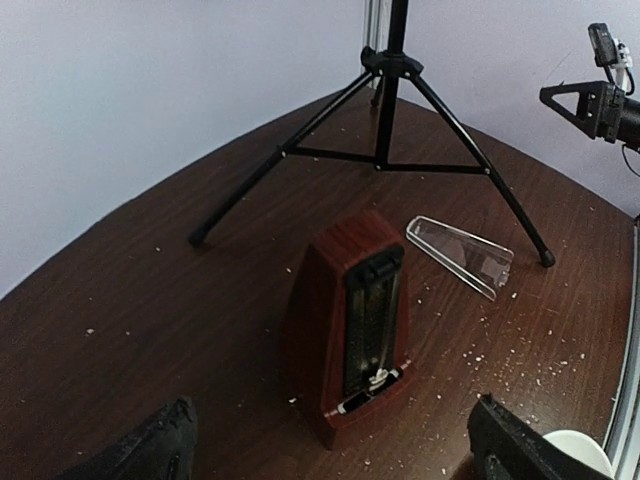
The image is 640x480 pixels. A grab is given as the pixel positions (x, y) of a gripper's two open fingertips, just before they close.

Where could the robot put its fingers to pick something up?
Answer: [[266, 259], [423, 325]]

